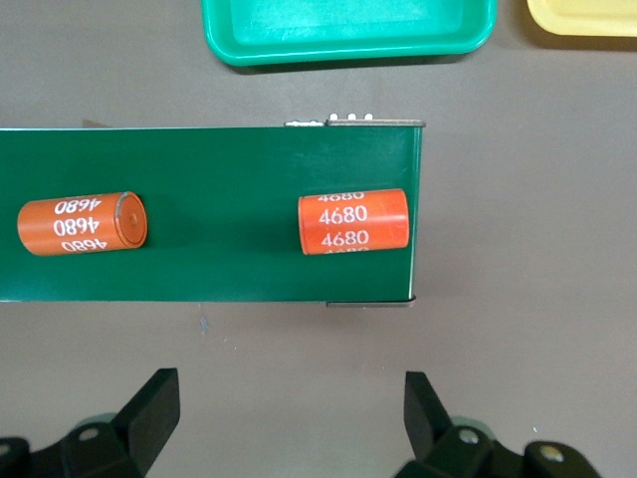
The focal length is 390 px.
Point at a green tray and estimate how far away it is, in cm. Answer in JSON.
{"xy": [348, 30], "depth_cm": 35.0}
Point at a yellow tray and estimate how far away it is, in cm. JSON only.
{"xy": [586, 16], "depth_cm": 33.5}
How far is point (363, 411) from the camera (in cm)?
44.8
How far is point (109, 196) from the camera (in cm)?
28.8
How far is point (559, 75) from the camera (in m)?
0.36
